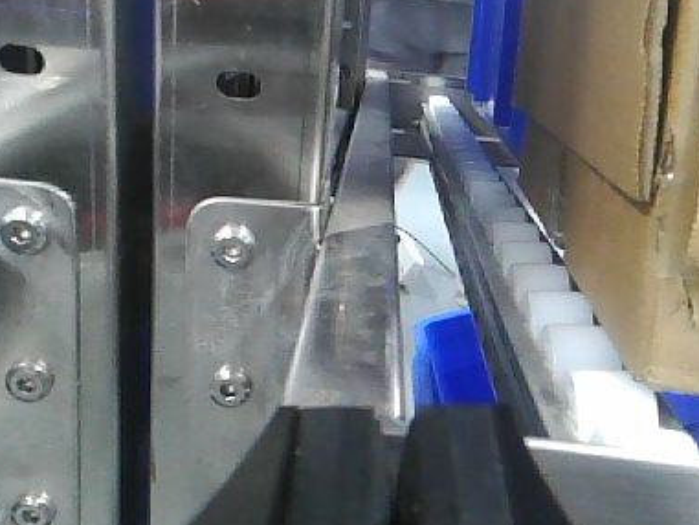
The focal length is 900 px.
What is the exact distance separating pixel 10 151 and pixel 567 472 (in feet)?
0.583

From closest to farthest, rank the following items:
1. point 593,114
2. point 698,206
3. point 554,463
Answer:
point 554,463, point 698,206, point 593,114

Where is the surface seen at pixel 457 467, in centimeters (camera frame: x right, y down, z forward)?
(1.1, 2.0, 9.0)

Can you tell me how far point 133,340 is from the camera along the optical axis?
290mm

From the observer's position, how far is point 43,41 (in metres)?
0.250

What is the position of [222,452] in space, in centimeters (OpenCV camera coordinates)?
(-4.1, 6.1, 30.0)

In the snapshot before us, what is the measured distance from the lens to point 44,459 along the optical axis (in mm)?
302

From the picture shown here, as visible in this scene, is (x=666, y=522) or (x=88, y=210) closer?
(x=666, y=522)

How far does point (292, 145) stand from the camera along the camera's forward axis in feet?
0.881

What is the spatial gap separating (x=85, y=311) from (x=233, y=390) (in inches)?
2.08

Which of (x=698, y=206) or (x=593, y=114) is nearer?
(x=698, y=206)

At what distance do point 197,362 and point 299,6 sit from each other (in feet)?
0.386

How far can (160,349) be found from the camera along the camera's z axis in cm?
29.4

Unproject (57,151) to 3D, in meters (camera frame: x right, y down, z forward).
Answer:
(-0.083, -0.032, 0.262)

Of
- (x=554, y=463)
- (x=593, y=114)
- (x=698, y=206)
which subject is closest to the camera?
(x=554, y=463)

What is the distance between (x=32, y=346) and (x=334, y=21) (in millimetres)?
135

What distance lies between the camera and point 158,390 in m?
0.300

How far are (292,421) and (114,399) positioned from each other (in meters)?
0.208

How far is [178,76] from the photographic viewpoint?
260mm

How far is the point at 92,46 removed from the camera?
0.251 m

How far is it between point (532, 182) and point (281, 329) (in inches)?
7.20

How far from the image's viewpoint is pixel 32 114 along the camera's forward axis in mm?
258
